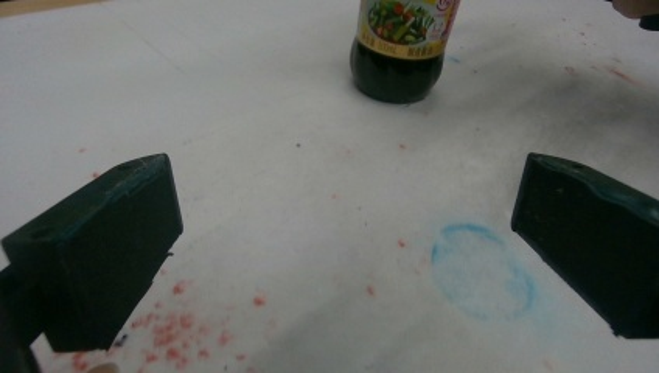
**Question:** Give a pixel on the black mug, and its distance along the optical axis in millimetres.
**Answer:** not found

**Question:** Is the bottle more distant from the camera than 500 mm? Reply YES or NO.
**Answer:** NO

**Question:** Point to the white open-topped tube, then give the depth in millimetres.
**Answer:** can't see any white open-topped tube

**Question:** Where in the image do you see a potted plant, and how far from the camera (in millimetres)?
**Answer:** no potted plant in view

